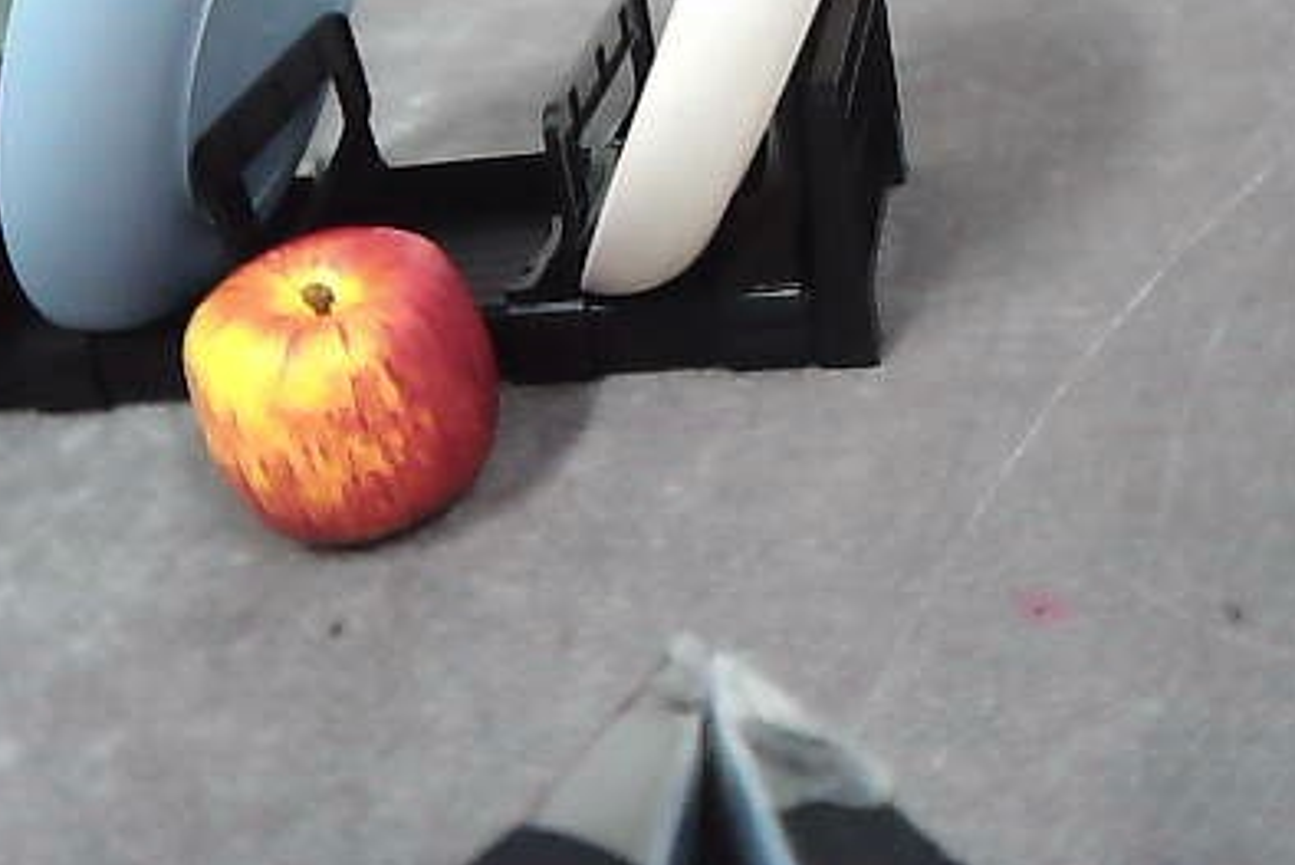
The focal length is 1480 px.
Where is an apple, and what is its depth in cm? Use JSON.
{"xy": [343, 383], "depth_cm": 32.8}
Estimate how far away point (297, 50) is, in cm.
45.0
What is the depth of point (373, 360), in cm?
32.9
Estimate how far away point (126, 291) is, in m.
0.406
